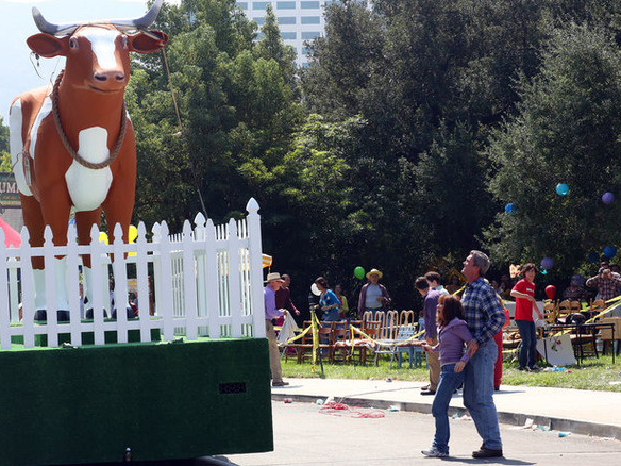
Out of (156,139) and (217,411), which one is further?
(156,139)

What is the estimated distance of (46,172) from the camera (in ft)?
30.5

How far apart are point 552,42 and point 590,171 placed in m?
4.29

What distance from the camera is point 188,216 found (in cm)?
3941

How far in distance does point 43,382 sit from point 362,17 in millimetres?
36444

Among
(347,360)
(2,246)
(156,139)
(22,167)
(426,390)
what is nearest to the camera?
(2,246)

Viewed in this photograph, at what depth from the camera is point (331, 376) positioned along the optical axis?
20805 mm

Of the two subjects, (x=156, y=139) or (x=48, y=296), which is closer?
(x=48, y=296)

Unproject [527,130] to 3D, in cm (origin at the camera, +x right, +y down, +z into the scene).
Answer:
(608, -287, 3167)

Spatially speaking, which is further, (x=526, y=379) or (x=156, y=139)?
(x=156, y=139)

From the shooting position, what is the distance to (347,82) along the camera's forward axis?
42.8 m

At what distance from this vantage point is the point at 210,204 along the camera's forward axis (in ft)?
127

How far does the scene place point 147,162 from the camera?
3827 cm

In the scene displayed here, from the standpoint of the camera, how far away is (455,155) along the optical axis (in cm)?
3784

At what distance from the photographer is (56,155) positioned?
935cm

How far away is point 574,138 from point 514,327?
28.8 ft

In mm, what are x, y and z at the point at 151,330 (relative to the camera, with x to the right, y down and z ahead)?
(-1265, 775, 8916)

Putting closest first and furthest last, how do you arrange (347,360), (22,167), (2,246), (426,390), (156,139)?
(2,246)
(22,167)
(426,390)
(347,360)
(156,139)

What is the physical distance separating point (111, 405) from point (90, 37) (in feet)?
9.67

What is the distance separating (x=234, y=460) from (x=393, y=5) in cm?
3423

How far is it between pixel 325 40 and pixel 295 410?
99.9ft

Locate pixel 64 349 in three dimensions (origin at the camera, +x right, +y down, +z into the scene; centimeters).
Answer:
(-182, 86, 827)

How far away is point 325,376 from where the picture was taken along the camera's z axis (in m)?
20.9
